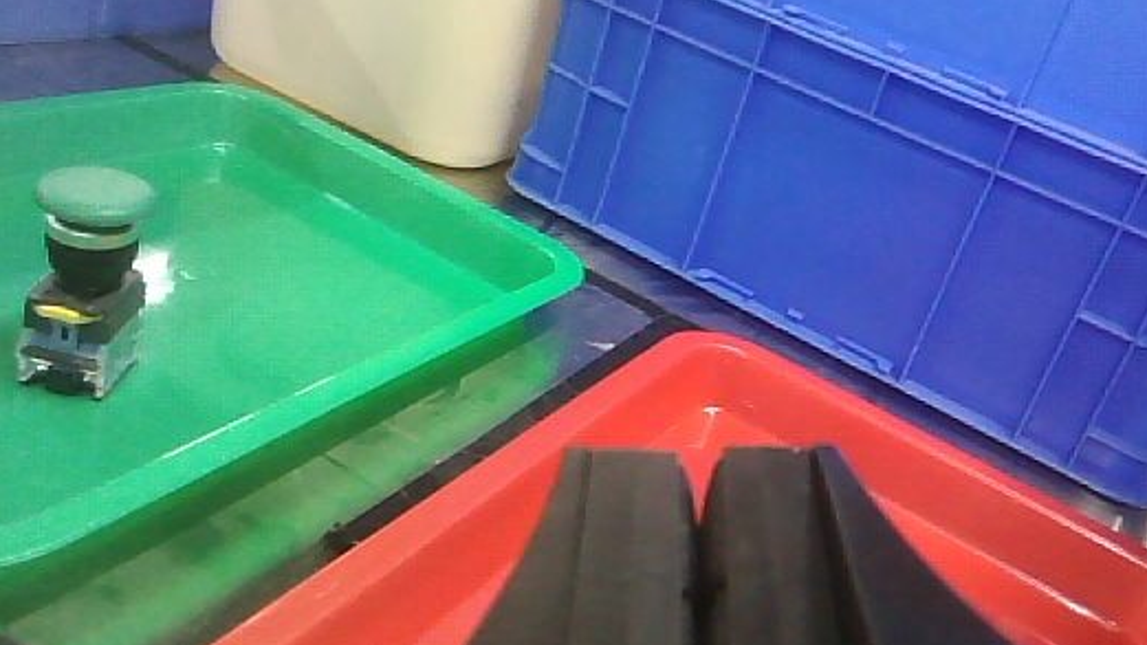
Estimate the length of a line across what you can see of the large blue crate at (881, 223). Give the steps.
Actual size ≈ 16.1 cm
Opposite edges: (827, 350), (943, 81)
Apparent size = sqrt((943 - 827)^2 + (350 - 81)^2) = 293 px
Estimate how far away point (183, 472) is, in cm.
33.2
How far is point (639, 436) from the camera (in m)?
0.458
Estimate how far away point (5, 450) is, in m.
0.357
